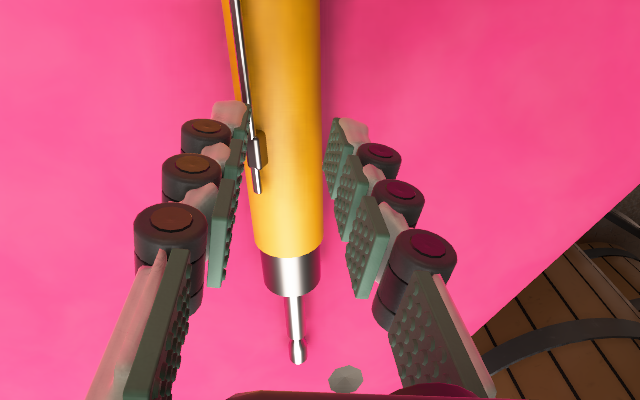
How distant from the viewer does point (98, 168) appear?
20.5cm

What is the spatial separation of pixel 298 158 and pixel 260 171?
0.018 m

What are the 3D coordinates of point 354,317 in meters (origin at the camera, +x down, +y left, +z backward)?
(0.076, -0.022, -0.278)

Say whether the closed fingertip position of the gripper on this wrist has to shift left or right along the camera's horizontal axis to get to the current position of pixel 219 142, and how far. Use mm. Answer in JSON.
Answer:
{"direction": "left", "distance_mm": 19}

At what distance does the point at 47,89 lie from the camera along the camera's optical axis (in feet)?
0.598

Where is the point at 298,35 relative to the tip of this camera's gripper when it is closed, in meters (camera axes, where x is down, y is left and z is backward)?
(-0.045, -0.003, -0.003)

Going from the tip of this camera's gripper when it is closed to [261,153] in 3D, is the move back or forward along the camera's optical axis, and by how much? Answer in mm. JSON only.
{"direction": "forward", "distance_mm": 23}

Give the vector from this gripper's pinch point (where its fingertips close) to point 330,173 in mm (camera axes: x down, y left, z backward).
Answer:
(4, -14, -10)

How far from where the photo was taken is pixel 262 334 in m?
0.279

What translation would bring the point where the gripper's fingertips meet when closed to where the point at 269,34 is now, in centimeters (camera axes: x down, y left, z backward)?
(-4.4, 0.7, 0.0)

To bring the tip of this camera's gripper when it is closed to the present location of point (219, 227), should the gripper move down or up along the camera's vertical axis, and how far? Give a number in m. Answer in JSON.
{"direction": "down", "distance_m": 0.019}

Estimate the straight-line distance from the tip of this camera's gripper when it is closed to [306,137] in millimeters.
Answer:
31

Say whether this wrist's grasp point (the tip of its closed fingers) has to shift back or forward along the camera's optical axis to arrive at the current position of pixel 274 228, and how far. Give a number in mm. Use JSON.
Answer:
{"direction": "forward", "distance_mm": 51}

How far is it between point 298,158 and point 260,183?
0.019 metres

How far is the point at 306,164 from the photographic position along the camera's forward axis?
184 mm

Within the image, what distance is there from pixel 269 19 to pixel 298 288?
134 millimetres

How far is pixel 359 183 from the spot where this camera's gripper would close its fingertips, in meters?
0.035

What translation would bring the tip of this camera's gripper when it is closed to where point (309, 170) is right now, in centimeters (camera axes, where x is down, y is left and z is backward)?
(0.1, -0.6, -3.8)

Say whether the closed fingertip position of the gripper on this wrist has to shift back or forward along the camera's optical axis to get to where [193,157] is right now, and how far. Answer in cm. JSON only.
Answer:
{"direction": "back", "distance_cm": 3.6}

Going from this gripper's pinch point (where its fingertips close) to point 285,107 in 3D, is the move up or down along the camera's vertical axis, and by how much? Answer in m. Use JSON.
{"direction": "up", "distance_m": 0.022}
